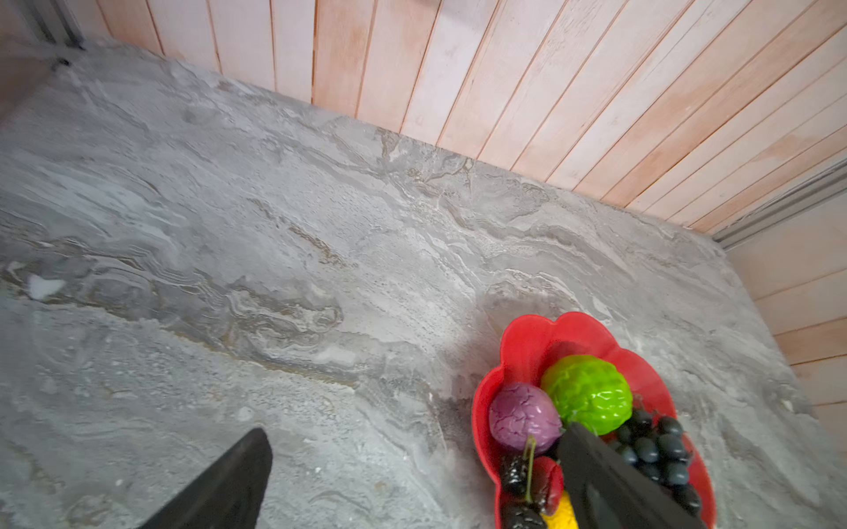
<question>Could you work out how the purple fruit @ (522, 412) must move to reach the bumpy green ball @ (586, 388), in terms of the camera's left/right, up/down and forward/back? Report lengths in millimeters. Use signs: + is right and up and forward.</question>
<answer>[71, 8, 28]</answer>
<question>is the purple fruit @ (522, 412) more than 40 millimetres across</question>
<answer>yes</answer>
